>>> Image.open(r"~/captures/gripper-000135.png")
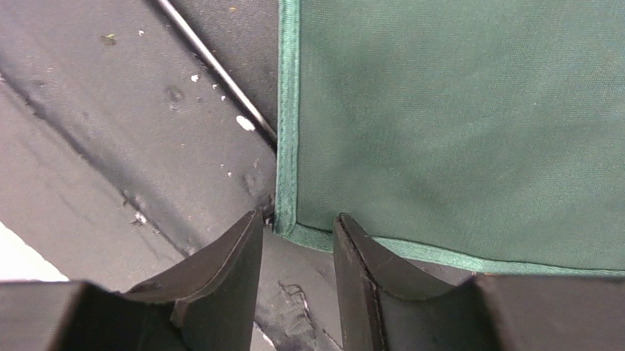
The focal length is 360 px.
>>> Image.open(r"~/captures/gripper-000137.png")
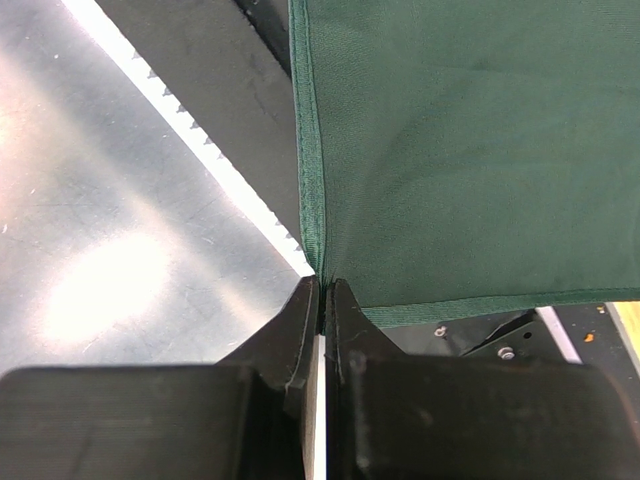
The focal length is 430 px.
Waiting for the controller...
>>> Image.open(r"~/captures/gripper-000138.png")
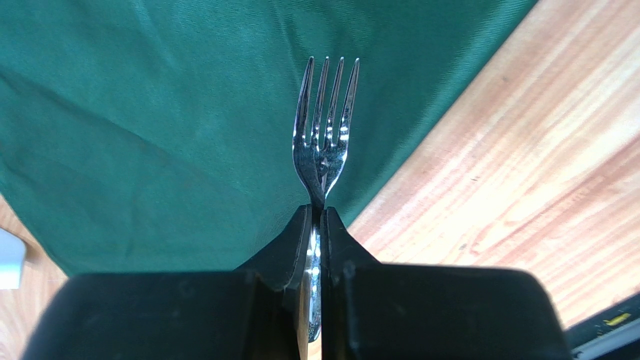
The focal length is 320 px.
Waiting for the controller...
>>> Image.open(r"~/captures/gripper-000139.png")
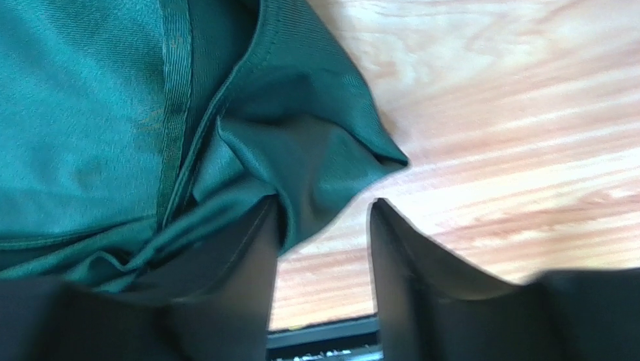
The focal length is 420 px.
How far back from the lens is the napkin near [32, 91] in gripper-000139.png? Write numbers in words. Six inches.
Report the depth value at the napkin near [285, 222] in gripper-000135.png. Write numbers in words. Six inches.
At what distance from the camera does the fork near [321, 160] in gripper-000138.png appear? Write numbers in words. Five inches.
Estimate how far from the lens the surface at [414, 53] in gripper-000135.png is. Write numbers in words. Five inches.
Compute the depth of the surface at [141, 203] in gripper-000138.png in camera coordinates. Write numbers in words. Eight inches.
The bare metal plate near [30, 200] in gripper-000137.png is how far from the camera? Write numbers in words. Ten inches.
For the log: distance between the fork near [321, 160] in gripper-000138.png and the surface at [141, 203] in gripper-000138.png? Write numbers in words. Six inches.
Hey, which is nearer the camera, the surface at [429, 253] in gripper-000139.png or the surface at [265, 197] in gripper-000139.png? The surface at [429, 253] in gripper-000139.png.
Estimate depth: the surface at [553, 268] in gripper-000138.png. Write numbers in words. Seven inches.
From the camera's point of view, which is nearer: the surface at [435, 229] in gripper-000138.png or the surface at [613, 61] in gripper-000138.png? The surface at [613, 61] in gripper-000138.png.
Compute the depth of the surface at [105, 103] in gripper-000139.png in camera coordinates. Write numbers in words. Six inches.
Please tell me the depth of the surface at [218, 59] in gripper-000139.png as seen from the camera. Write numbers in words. Six inches.
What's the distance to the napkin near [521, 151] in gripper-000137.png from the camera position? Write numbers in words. Ten inches.
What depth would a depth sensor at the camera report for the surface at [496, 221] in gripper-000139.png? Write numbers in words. Nine inches.
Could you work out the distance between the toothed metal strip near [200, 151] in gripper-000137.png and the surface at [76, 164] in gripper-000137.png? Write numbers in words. Three inches.
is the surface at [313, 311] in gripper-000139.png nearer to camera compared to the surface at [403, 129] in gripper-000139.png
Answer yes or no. No.
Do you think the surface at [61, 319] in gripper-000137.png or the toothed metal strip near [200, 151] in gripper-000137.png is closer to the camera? The toothed metal strip near [200, 151] in gripper-000137.png.
